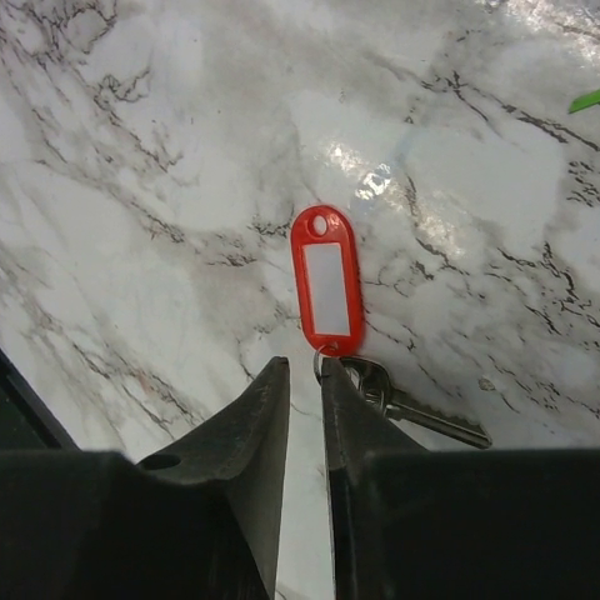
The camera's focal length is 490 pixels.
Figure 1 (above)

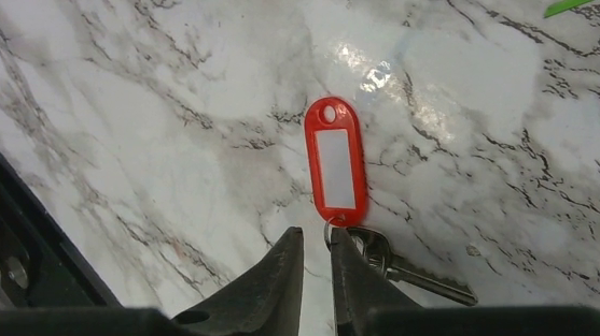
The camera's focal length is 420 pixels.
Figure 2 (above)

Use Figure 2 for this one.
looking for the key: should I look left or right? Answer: Right
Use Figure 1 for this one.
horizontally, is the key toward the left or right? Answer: Right
